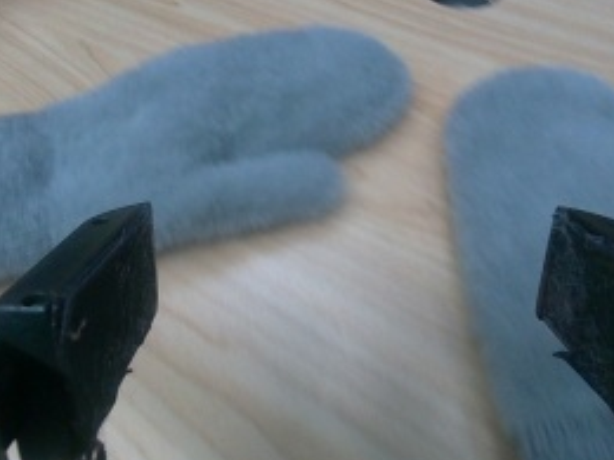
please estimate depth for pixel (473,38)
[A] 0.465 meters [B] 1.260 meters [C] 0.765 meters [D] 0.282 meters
D
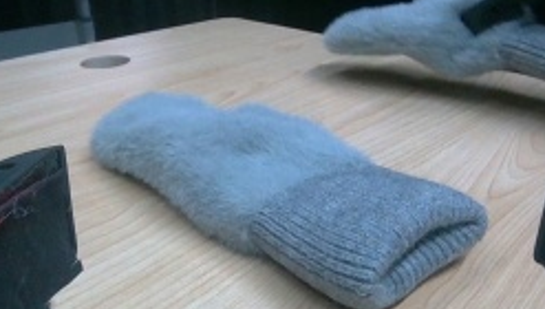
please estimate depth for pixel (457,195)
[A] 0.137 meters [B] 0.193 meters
B
